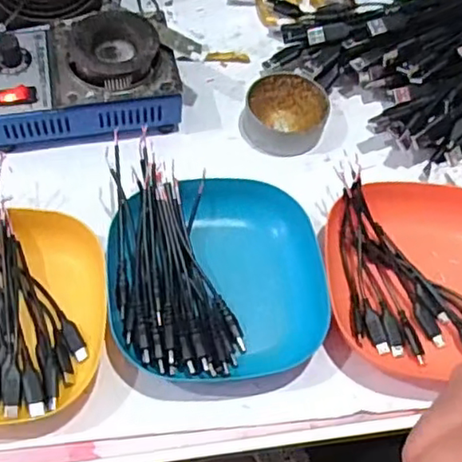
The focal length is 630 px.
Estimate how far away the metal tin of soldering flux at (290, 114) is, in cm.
50.0
